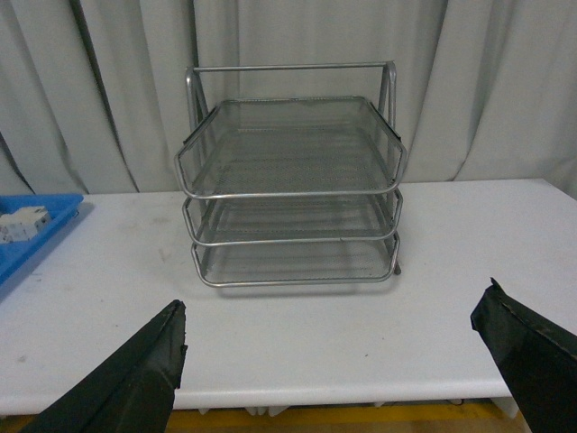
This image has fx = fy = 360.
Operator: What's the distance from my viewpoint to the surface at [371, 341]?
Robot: The surface at [371, 341] sits about 41.0 centimetres away.
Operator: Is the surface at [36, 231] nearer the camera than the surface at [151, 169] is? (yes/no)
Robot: Yes
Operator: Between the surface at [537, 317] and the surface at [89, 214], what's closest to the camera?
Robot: The surface at [537, 317] is nearer the lens.
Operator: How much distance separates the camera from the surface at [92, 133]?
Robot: The camera is 65.6 centimetres from the surface at [92, 133].
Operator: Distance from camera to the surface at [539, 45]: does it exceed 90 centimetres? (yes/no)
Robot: No
